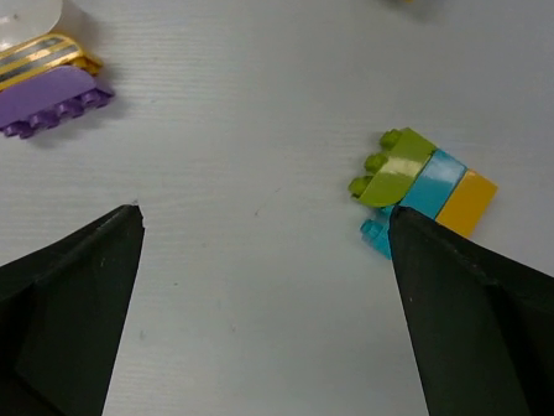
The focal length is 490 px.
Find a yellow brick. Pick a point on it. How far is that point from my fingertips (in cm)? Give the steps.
Where the fingertips would meet: at (263, 217), depth ≈ 14.9 cm
Yellow brick: at (460, 213), depth ≈ 25.1 cm
Forward = object depth - fingertip depth = 25.1 - 14.9 = 10.2 cm
Right of the fingertips ≈ 10.2 cm
Down from the fingertips ≈ 1.3 cm
Total distance = √(forward² + right² + down²) = √(10.2² + 10.2² + 1.3²) = 14.5 cm
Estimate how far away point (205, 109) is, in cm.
28.9
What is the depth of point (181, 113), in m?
0.289
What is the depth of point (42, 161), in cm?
28.9
